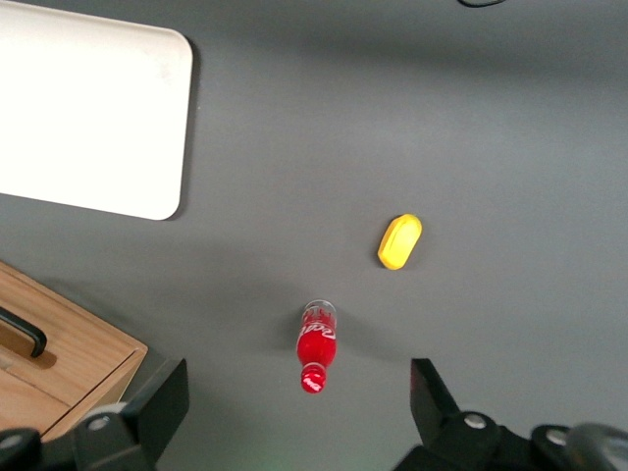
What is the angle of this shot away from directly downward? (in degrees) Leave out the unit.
12
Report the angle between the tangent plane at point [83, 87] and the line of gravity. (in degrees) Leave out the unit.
90
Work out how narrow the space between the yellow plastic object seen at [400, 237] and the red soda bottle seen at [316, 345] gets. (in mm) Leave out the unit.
103
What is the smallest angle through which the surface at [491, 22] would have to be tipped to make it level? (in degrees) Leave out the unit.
0
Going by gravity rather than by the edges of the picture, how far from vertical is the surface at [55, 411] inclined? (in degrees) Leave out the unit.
1
